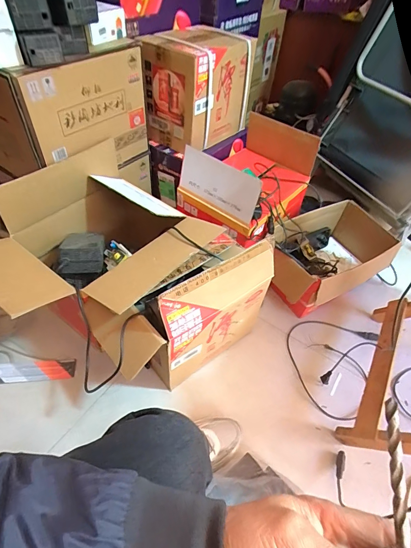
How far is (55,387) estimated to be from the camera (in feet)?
2.846

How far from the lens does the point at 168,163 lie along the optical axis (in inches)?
42.83

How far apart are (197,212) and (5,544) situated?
2.959 ft

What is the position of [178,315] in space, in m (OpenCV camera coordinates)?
(-0.056, 0.084, 0.653)

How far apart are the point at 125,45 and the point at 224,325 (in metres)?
0.749

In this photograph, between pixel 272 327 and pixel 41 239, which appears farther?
pixel 272 327

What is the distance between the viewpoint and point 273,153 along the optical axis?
3.705ft

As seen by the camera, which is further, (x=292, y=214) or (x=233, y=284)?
(x=292, y=214)

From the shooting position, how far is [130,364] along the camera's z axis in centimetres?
66.6

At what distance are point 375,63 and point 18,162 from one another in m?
1.183

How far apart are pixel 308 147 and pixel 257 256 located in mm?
539

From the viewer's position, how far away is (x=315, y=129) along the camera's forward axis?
56.36 inches

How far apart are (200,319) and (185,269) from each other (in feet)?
0.459

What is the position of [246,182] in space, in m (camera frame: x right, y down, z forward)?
(0.115, -0.255, 0.890)

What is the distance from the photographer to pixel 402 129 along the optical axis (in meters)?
1.121

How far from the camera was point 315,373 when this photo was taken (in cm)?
93.4

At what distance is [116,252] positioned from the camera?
889mm

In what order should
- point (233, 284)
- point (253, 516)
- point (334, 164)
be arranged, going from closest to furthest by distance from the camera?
1. point (253, 516)
2. point (233, 284)
3. point (334, 164)

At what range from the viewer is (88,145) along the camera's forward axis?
2.881ft

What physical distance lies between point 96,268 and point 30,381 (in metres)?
0.357

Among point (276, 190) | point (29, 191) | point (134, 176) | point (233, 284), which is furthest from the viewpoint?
point (134, 176)

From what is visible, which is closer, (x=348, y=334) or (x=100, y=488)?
(x=100, y=488)

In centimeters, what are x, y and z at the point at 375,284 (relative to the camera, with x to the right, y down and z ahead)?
(62.1, 3.9, 117.0)
